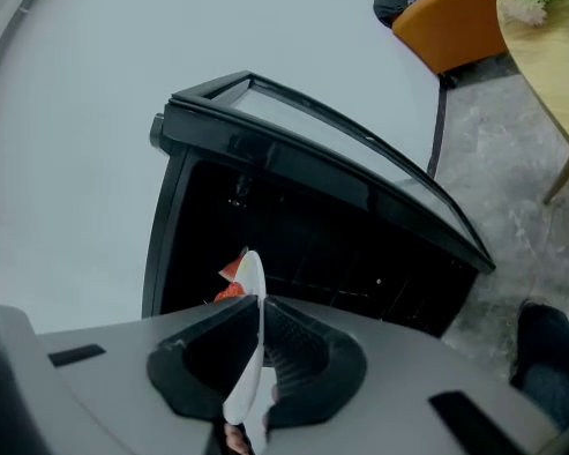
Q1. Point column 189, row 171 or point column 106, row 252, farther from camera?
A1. point column 106, row 252

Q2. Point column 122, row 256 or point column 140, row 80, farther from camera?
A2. point column 122, row 256

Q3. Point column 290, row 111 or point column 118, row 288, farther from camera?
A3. point column 118, row 288

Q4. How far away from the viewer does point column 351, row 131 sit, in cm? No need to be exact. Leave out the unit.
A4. 44

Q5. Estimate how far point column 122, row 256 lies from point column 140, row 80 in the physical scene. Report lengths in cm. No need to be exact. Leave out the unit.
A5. 63

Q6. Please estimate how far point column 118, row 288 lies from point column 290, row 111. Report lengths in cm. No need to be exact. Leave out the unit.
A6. 88

